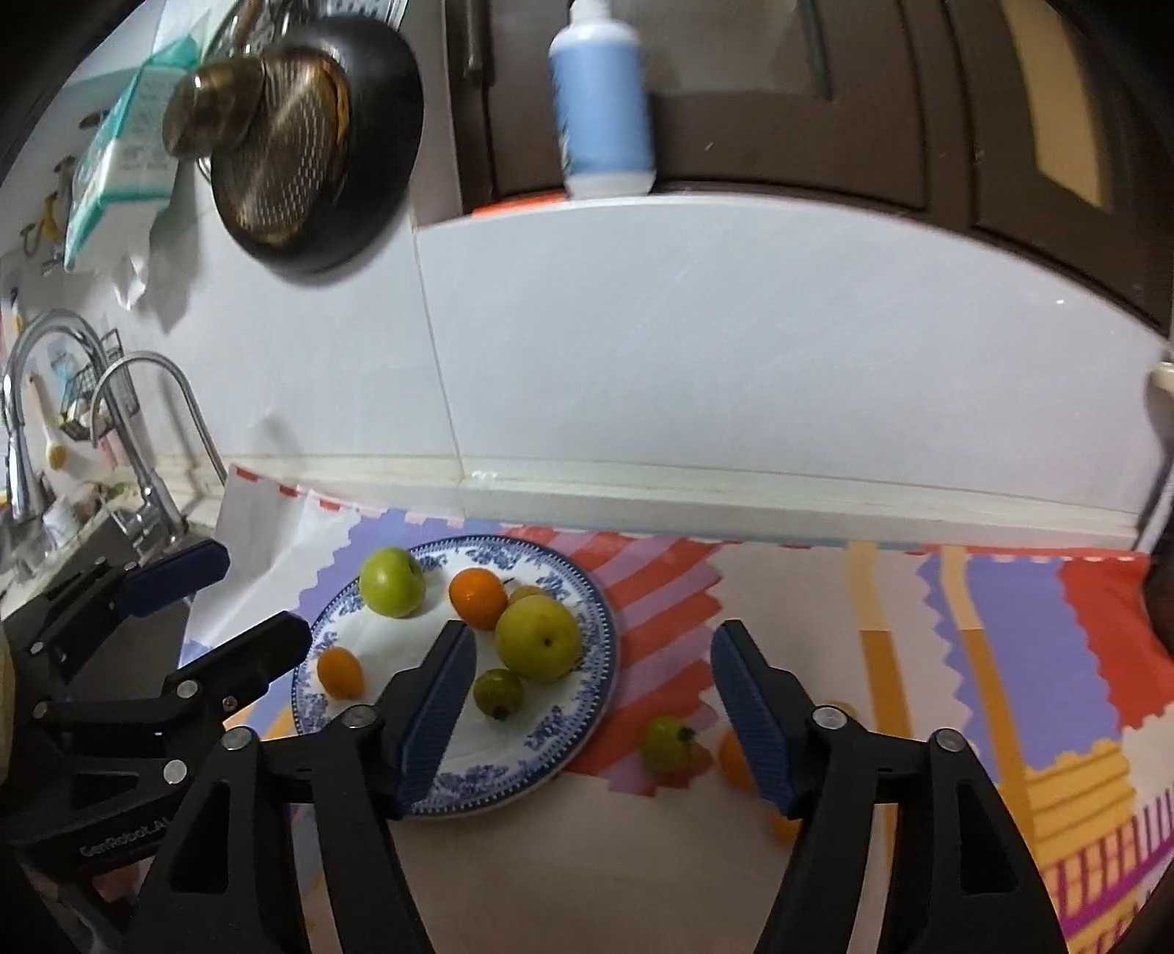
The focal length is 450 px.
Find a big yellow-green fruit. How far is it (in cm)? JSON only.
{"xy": [536, 641], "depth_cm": 22.9}
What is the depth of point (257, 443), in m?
0.41
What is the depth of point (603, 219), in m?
0.23
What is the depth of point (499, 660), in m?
0.26
